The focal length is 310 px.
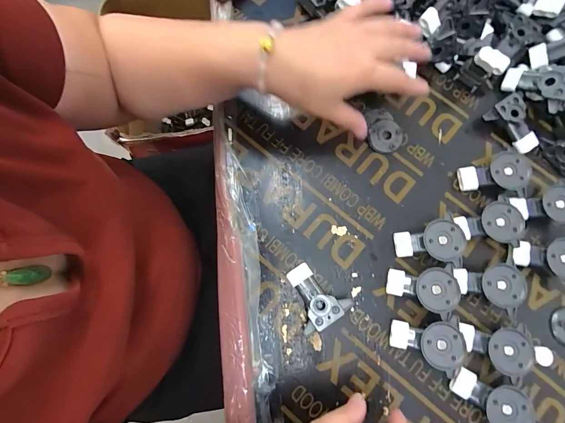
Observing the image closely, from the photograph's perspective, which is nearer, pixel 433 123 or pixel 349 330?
pixel 349 330

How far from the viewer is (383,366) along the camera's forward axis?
12.73 inches

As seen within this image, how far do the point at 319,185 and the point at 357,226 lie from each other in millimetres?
64

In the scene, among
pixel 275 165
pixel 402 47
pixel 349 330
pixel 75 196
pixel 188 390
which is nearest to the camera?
pixel 75 196

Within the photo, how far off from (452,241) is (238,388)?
0.27m

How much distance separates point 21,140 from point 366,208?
1.027 ft

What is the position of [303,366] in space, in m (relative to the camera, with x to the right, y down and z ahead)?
(0.023, 0.162, 0.323)

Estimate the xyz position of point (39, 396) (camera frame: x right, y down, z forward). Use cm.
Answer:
(-14.8, 11.3, 18.9)

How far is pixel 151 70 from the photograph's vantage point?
12.22 inches

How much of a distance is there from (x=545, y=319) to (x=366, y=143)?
27.4 cm

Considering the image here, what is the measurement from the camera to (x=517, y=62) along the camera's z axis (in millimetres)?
382

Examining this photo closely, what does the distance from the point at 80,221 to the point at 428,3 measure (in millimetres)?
432

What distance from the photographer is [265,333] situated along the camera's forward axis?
32.9 centimetres

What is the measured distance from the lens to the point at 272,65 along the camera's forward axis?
0.871 ft

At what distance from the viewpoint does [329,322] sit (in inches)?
12.09

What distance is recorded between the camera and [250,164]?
1.203ft

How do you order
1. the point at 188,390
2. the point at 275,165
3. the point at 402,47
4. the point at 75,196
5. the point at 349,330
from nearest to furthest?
the point at 75,196
the point at 402,47
the point at 349,330
the point at 275,165
the point at 188,390

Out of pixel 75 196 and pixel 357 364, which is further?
pixel 357 364

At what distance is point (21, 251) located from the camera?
0.617 feet

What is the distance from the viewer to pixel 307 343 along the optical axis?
0.33m

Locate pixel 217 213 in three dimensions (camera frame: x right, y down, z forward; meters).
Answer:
(-0.074, 0.003, 0.353)

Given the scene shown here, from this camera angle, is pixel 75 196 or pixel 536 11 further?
pixel 536 11

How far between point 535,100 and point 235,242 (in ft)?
1.29
